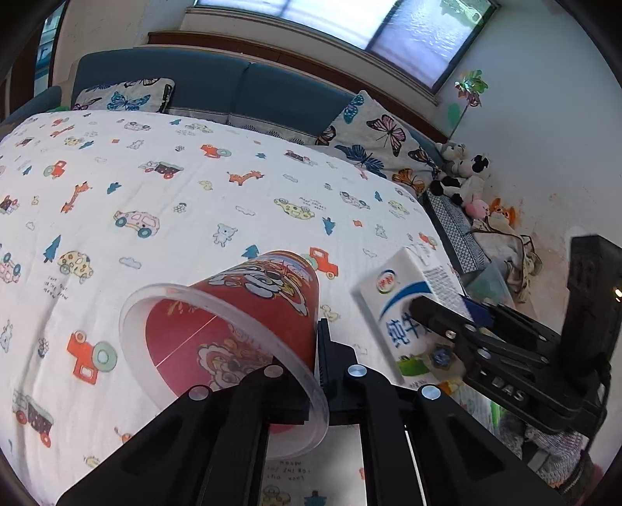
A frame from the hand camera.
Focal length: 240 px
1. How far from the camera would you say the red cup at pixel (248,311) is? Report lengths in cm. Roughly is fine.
7
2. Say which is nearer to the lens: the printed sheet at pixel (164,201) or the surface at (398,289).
surface at (398,289)
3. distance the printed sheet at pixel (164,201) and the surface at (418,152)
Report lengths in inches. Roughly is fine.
46
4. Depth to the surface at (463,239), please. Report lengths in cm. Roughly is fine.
93
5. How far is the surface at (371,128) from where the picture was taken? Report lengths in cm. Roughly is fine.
91
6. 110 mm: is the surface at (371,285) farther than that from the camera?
Yes.
